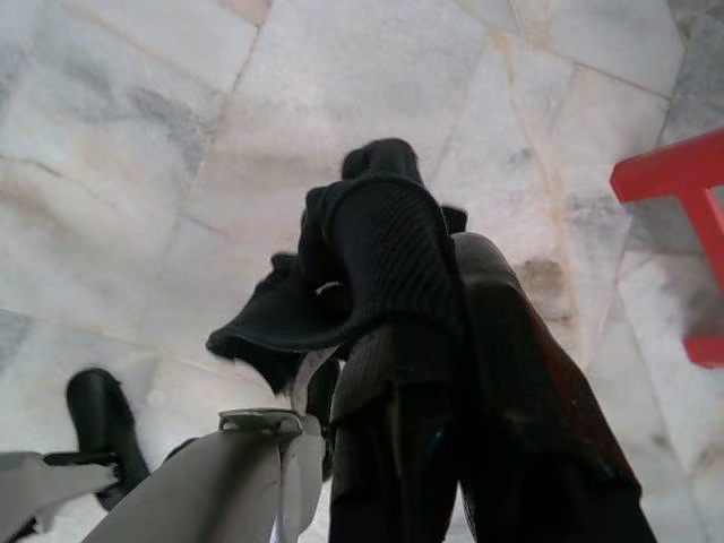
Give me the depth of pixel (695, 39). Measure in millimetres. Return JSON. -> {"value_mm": 712}
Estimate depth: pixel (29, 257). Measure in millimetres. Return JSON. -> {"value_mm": 610}
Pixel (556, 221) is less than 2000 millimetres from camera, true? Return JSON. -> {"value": true}
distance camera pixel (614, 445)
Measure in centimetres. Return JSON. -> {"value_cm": 7}
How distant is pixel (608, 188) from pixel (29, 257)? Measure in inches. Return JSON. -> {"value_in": 33}
